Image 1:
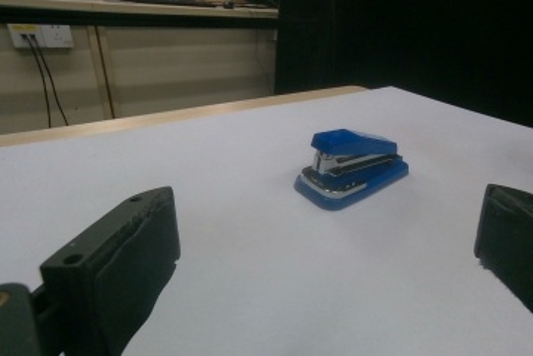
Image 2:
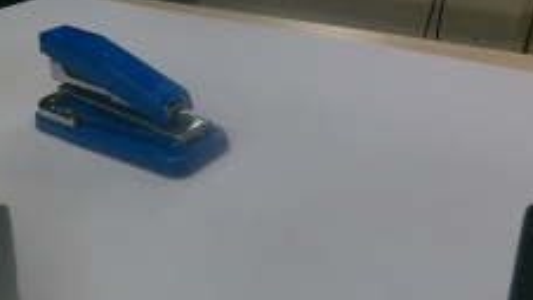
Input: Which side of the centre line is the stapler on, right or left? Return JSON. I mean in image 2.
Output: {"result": "left"}
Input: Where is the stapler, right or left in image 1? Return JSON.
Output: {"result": "right"}
